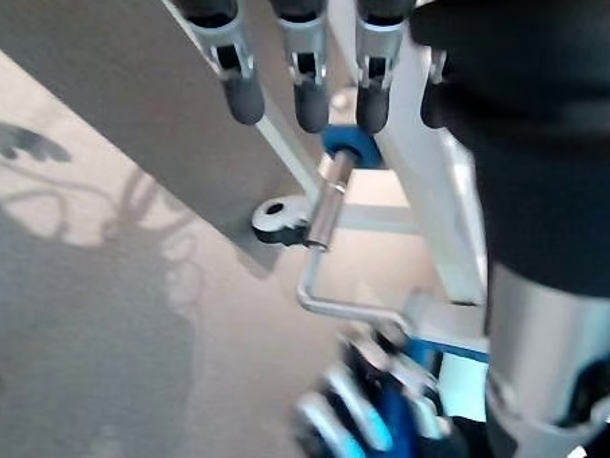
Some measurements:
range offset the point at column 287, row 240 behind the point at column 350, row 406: 48.6 cm
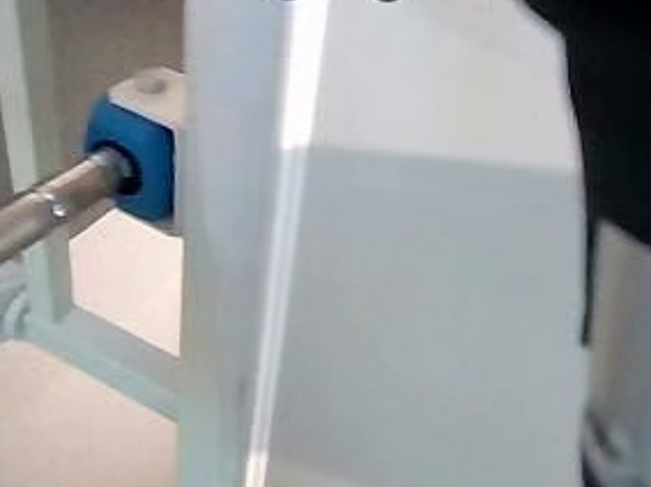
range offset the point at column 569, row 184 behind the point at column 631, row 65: 12.0 cm
